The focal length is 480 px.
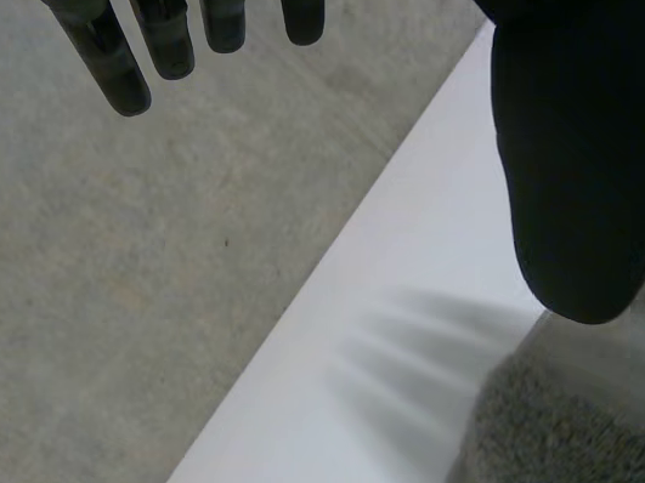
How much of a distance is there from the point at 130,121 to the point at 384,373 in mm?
357

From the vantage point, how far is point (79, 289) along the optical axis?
0.479m

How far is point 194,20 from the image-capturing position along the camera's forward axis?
508 millimetres

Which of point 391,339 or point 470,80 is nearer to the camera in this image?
point 391,339

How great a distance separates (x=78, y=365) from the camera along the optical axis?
1.577 feet

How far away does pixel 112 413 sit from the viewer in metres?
0.493

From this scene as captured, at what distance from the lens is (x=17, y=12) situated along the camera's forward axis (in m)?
0.450

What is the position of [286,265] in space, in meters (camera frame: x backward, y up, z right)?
(-0.551, -0.027, -0.042)

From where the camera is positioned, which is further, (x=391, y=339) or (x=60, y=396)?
(x=60, y=396)

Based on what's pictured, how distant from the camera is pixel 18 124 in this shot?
0.455 meters

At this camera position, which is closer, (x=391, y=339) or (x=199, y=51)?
(x=391, y=339)

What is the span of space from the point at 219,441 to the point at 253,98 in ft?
1.192

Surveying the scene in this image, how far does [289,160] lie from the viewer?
0.549 m

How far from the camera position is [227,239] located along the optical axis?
0.527 metres

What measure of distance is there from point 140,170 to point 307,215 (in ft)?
0.623

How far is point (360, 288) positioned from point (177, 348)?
0.211m

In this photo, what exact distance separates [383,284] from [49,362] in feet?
1.108

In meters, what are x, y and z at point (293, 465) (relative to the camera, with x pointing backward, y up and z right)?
(-0.367, -0.171, -0.022)

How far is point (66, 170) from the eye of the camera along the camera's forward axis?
470 millimetres

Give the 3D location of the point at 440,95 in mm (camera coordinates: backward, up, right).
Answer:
(-596, 185, 149)

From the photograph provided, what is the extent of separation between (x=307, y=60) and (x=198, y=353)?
357mm
